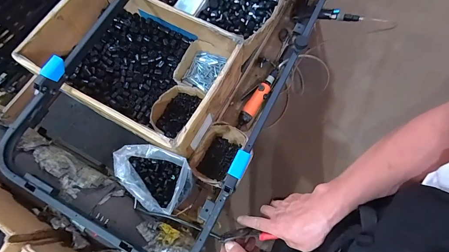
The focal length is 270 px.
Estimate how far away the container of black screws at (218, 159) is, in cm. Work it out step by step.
Opposite edges: (234, 126), (201, 181)
Physical size ≈ 18.3 cm
Size in pixels = √((234 − 201)² + (181 − 126)²) = 64 px
Distance = focal length × physical size ÷ size in pixels = 270 × 18.3 ÷ 64 = 77.2 cm
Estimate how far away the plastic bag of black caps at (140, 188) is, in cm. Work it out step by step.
Opposite edges: (114, 175), (192, 175)
Physical size ≈ 18.9 cm
Size in pixels = 192 − 114 = 78 px
Distance = focal length × physical size ÷ size in pixels = 270 × 18.9 ÷ 78 = 65.4 cm
